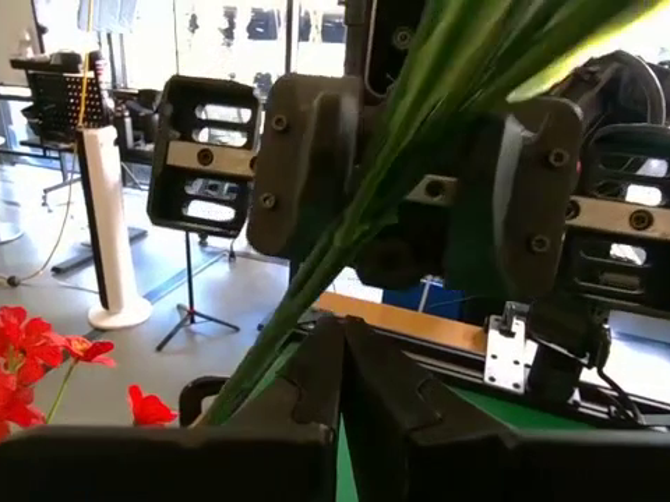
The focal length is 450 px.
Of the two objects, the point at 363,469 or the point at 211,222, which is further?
the point at 211,222

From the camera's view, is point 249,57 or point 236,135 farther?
point 249,57

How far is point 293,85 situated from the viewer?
0.454ft

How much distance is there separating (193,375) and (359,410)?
2.025m

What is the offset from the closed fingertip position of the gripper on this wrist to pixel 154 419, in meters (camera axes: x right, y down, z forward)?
(-0.095, 0.066, 0.114)

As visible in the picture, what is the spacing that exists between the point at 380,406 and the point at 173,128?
0.120m

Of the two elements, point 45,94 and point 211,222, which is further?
point 45,94

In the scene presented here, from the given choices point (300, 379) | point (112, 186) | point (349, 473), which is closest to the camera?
point (300, 379)

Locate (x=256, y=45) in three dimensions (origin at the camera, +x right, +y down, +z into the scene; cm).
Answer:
(-59.9, -155.3, 337.8)

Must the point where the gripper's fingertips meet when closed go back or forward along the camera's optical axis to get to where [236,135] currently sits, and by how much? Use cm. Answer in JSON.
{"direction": "forward", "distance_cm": 4.9}

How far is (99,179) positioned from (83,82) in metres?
0.448

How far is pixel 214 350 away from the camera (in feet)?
6.974

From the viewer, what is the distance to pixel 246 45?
11.109 feet

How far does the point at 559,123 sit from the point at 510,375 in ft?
1.905

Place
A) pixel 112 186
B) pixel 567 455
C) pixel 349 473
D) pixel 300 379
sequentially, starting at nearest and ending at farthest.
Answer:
pixel 567 455, pixel 300 379, pixel 349 473, pixel 112 186

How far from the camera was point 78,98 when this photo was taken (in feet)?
6.618

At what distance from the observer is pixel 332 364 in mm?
77

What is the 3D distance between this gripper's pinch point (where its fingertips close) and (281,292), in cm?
263.3

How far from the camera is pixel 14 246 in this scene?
9.641 feet

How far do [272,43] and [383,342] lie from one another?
11.997ft

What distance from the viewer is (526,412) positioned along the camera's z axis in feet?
1.957

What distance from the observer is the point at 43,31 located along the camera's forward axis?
10.806ft

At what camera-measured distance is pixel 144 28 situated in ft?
11.247

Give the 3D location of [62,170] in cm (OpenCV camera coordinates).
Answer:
(-251.2, -74.0, 397.0)

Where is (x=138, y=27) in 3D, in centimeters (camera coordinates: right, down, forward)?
(-153.1, -174.9, 341.5)

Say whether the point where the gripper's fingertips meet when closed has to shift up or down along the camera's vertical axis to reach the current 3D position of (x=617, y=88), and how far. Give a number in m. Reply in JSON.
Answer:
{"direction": "up", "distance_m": 0.140}

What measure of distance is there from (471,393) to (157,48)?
371.9 cm
